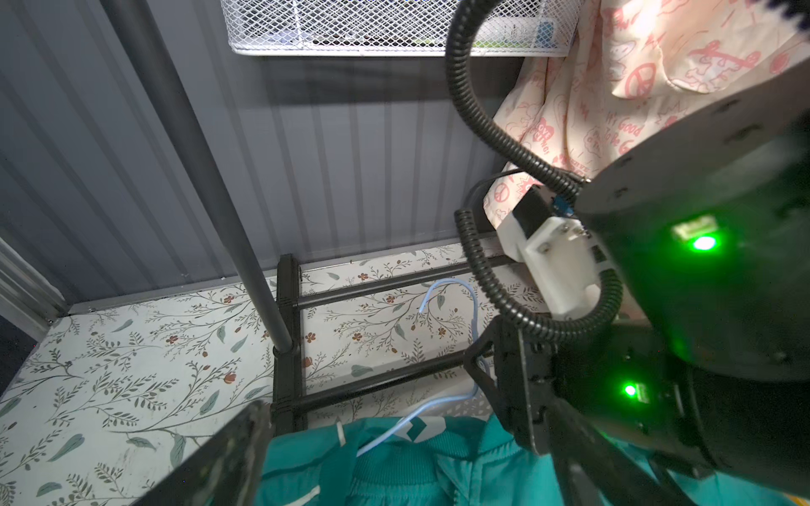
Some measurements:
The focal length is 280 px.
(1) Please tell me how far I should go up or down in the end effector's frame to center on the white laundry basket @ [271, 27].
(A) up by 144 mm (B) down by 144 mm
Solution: (A) up by 144 mm
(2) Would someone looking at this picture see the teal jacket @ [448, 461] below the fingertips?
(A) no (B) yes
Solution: (B) yes
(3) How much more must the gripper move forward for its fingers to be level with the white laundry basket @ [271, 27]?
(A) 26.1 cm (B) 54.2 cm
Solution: (A) 26.1 cm
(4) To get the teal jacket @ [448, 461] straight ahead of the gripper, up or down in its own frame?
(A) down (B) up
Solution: (A) down
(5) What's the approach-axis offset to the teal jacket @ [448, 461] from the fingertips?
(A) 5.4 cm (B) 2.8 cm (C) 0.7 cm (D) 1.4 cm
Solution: (A) 5.4 cm
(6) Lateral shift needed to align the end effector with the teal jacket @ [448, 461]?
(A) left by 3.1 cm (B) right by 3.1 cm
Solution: (B) right by 3.1 cm
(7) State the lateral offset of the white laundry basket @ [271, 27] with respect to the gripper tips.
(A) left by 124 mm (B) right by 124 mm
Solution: (A) left by 124 mm
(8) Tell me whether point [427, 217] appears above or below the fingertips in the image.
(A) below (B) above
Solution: (B) above
